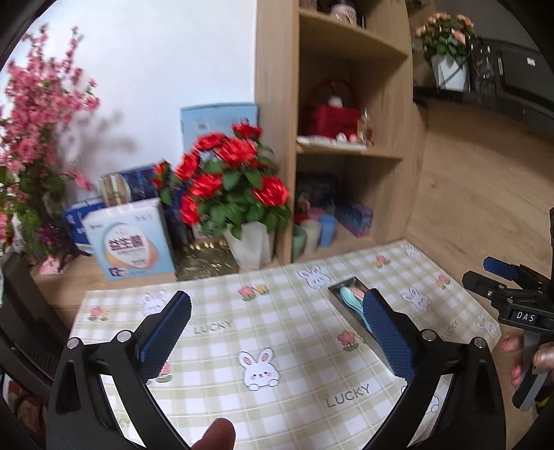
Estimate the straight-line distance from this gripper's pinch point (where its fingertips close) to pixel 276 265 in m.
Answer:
0.552

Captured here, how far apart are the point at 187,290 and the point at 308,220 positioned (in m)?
0.455

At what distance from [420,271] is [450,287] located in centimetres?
13.2

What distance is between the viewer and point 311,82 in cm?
68.5

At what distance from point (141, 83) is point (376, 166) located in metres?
0.967

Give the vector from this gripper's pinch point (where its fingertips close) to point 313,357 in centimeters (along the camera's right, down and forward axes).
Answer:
(7.8, 22.7, 24.8)

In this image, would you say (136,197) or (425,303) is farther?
(136,197)

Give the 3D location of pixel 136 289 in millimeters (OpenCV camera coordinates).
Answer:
(-413, 176, 516)

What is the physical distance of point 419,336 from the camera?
65 millimetres

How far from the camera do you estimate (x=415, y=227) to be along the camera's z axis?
2.402 ft

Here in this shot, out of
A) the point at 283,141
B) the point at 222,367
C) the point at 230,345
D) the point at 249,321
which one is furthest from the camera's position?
the point at 283,141

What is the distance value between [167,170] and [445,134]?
892mm

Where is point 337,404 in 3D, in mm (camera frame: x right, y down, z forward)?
(112, 317, 280)

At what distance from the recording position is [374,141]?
2.335ft

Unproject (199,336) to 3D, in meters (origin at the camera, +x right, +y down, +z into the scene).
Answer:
(-0.169, 0.238, 0.413)

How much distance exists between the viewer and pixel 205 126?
2.111ft

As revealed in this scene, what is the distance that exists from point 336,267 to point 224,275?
1.148ft

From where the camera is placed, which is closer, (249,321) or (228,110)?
(249,321)

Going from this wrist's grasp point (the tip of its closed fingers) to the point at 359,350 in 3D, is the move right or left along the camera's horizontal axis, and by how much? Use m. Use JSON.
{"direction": "right", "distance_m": 0.182}

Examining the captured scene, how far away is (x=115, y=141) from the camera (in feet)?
1.991

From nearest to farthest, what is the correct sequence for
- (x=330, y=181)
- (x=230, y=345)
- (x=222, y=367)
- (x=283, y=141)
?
(x=222, y=367) → (x=230, y=345) → (x=283, y=141) → (x=330, y=181)

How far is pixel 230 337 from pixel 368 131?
74.0cm

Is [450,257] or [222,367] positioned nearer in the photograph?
[222,367]

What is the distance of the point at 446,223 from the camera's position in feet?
1.908

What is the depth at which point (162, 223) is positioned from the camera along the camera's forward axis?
57.1cm

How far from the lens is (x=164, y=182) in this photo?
50.3cm

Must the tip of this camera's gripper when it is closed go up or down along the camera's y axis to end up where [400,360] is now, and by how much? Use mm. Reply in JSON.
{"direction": "down", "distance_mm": 19}
